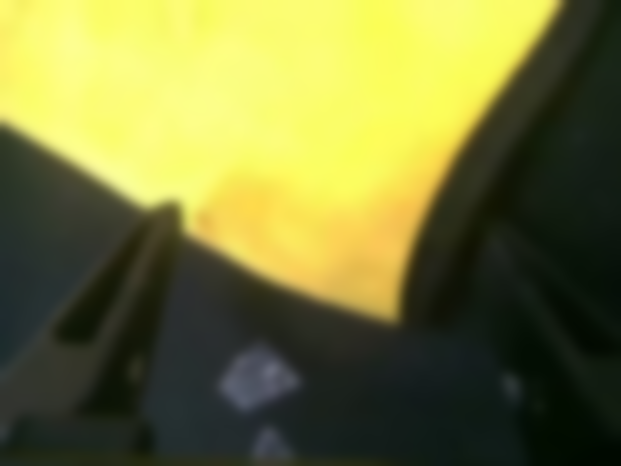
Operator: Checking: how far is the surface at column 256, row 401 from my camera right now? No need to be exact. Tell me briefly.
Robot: Somewhere near 140 millimeters.
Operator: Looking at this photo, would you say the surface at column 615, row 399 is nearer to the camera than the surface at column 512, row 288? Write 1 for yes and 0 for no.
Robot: 1
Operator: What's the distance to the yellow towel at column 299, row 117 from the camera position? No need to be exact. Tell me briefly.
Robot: Estimated at 120 millimeters.
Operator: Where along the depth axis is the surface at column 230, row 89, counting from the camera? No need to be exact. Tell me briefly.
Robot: About 123 millimeters from the camera.
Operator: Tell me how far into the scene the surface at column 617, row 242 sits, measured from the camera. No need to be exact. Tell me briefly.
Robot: The surface at column 617, row 242 sits about 106 millimeters away.
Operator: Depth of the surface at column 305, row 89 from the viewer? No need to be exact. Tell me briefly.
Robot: 118 millimeters, roughly.
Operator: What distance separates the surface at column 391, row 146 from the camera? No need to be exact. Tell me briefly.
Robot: Around 115 millimeters.
